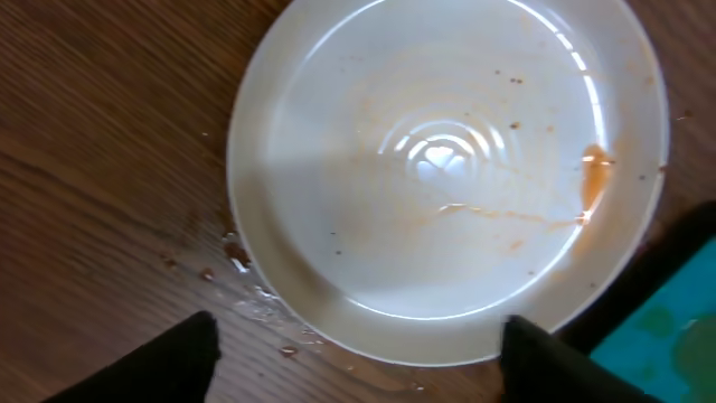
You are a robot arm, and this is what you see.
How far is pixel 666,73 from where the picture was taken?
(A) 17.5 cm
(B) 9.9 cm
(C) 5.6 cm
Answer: (A)
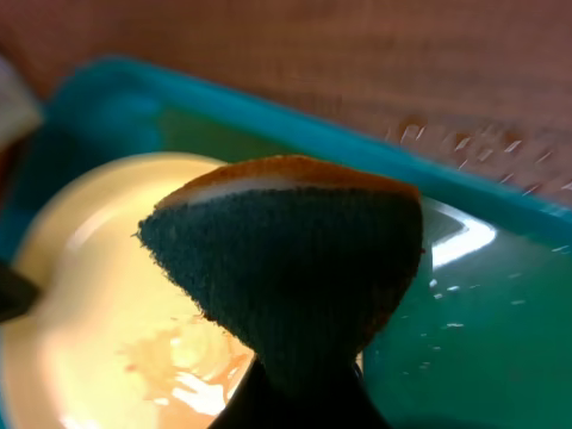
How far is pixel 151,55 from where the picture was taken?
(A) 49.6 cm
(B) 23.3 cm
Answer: (B)
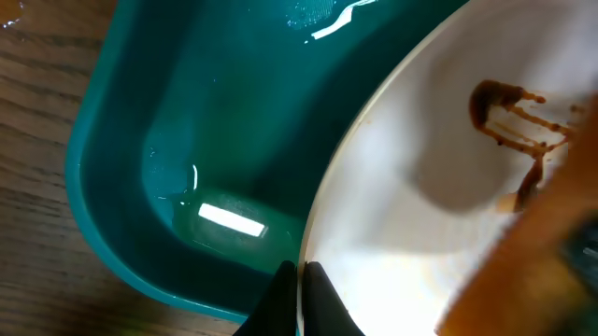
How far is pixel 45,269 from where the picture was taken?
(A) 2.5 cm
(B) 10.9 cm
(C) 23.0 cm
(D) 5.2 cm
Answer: (B)
